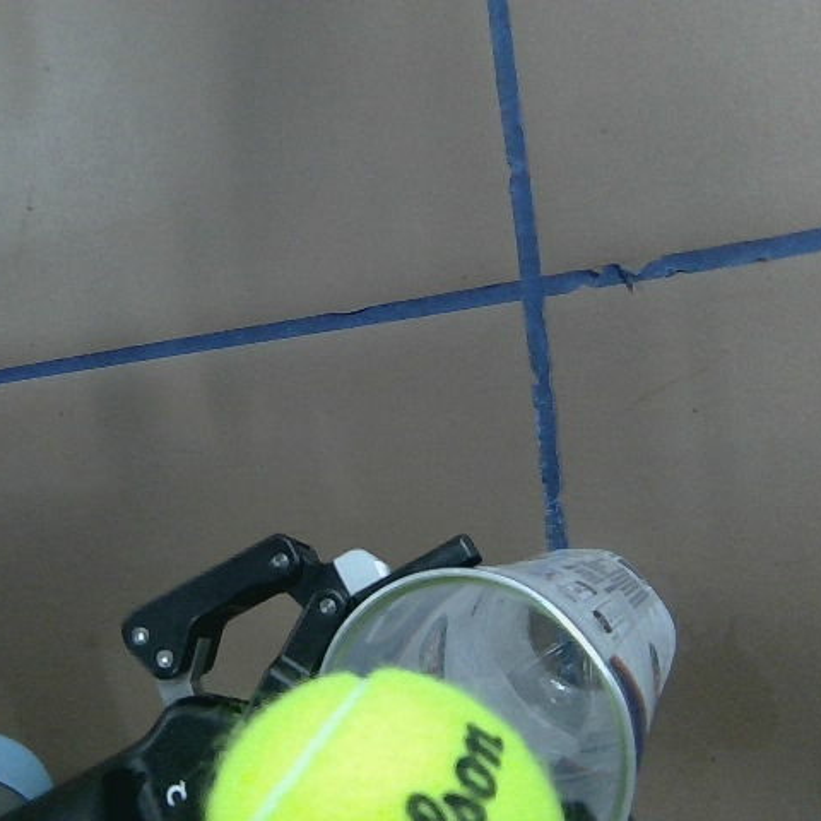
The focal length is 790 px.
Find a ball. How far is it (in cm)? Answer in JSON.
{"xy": [390, 744], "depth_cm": 12.7}
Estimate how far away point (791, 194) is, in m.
0.341
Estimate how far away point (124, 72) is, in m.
0.501
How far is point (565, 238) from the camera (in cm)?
38.2
